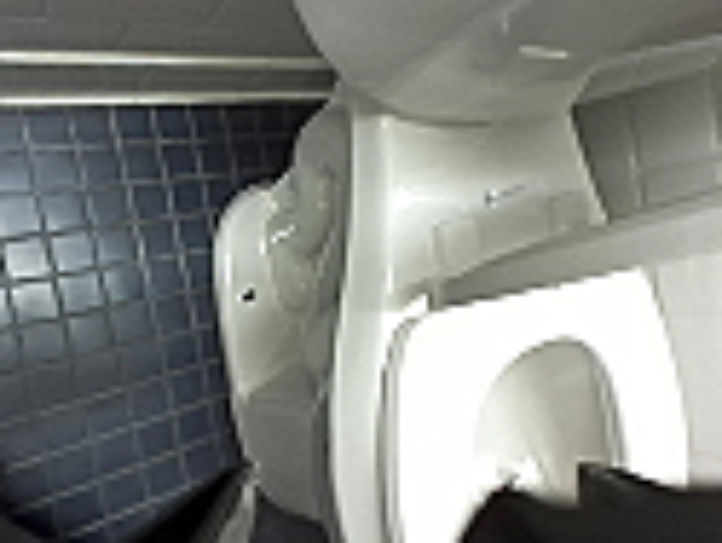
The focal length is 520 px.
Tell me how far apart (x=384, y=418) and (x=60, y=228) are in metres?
0.53

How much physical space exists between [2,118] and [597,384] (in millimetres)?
732

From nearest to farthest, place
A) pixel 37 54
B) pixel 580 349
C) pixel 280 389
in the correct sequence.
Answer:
pixel 580 349 → pixel 37 54 → pixel 280 389

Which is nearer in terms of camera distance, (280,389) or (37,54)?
(37,54)

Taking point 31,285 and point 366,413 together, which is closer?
point 366,413

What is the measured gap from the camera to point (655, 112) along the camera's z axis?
1.997 feet

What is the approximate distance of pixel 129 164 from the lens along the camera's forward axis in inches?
27.95

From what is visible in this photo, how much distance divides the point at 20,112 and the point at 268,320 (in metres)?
0.43

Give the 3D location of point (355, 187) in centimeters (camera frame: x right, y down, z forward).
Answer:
(-0.5, -6.4, 40.2)

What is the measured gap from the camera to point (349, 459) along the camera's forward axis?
365 mm

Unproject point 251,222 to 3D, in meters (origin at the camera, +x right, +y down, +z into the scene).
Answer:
(-0.167, -0.074, 0.775)

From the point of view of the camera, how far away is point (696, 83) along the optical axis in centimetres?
58.1

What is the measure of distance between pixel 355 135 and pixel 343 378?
18.8cm

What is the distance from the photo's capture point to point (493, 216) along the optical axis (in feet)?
1.45

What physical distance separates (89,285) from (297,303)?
0.940ft

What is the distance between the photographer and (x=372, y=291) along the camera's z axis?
381 mm

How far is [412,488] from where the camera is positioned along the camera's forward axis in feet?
1.14

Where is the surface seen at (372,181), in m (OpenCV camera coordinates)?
(0.008, -0.068, 0.399)

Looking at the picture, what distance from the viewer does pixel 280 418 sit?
678 mm

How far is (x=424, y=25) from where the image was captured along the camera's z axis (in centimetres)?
30.0

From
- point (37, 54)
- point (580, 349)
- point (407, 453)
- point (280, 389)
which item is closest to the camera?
point (407, 453)

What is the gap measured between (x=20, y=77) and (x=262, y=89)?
349mm

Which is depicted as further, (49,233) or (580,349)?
(49,233)
